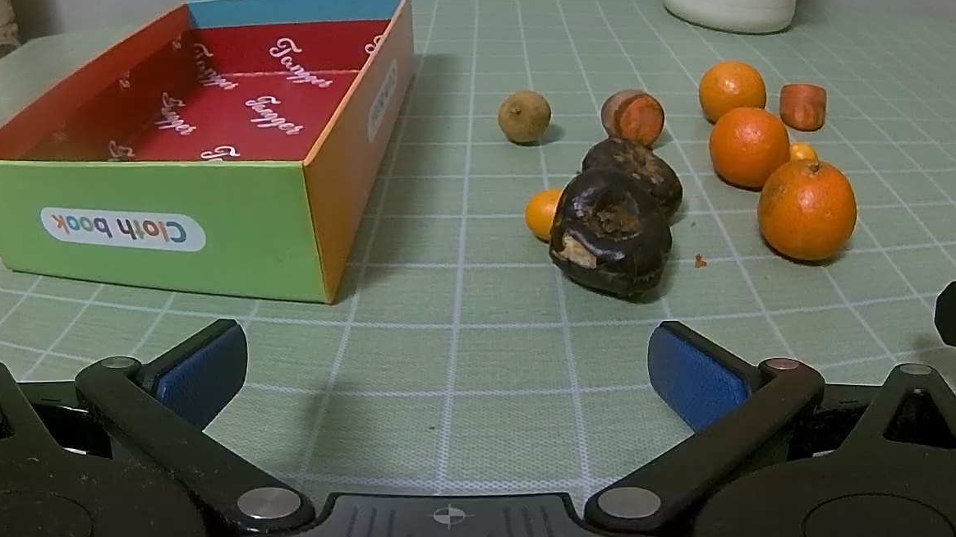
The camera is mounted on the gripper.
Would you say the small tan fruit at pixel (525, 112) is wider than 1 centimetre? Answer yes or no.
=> Yes
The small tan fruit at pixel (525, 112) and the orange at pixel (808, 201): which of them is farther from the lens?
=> The small tan fruit
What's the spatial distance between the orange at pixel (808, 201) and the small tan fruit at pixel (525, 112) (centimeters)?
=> 15 centimetres
